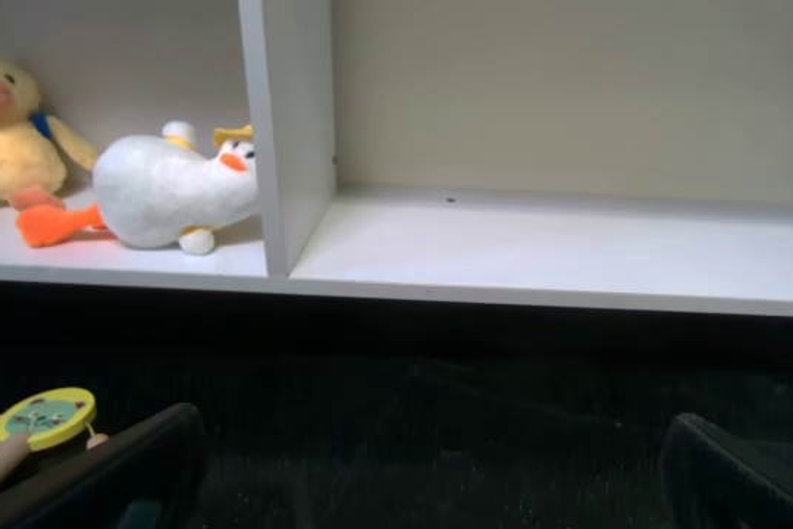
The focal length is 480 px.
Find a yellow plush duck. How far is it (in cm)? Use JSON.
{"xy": [18, 171], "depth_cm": 36.0}
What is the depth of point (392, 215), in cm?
40.6
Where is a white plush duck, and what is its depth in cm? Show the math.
Pixel: (171, 196)
Edge pixels: (135, 246), (140, 137)
Size in pixels = sqrt((140 - 135)^2 + (246 - 137)^2) = 109 px
True size ≈ 7.1 cm
Distance = focal length * true size / size in pixels = 480 * 7.1 / 109 = 31.3 cm
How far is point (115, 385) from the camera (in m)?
0.348
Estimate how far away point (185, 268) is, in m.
0.303
